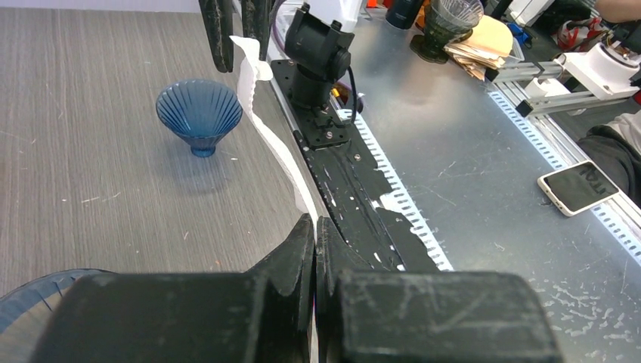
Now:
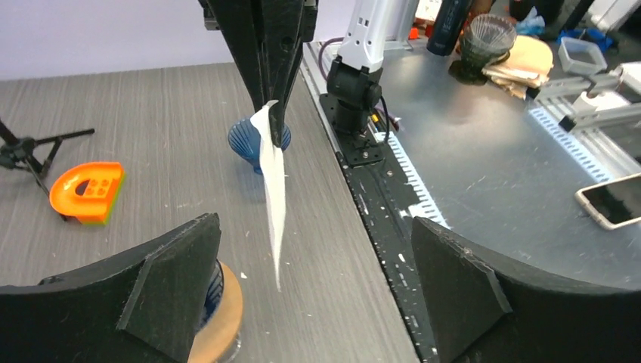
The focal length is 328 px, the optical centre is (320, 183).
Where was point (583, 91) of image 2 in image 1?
[534, 77]
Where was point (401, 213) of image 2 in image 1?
[373, 204]
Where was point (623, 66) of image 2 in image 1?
[565, 55]
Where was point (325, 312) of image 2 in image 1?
hidden
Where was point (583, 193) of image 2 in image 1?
[544, 179]
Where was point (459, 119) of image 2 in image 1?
[422, 98]
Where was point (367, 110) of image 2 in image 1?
[332, 81]
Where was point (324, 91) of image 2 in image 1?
[277, 57]
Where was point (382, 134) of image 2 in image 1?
[346, 112]
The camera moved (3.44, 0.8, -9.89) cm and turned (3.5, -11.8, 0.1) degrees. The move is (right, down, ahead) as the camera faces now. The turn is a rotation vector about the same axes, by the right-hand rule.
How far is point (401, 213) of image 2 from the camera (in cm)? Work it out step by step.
In image 1: (373, 204)
Lens distortion: small
Without the rotation = (373, 204) rotated by (-3.5, 11.8, -0.1) degrees = (446, 226)
Shift in x = 446 - 401 = 45 px
Pixels from centre = 446 - 320 = 126 px
Depth = (focal length * move right - pixels from centre * move ahead) / shift = (328 * 3.44 - 126 * (-9.89)) / 45 = (1128.32 - (-1246.14)) / 45 = 2374.46 / 45 = 52.8 cm
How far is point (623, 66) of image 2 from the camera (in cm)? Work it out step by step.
In image 1: (565, 55)
Lens distortion: small
Without the rotation = (565, 55) rotated by (-3.5, 11.8, -0.1) degrees = (683, 53)
Shift in x = 683 - 623 = 60 px
Pixels from centre = 683 - 320 = 363 px
Depth = (focal length * move right - pixels from centre * move ahead) / shift = (328 * 3.44 - 363 * (-9.89)) / 60 = (1128.32 - (-3590.07)) / 60 = 4718.39 / 60 = 78.6 cm
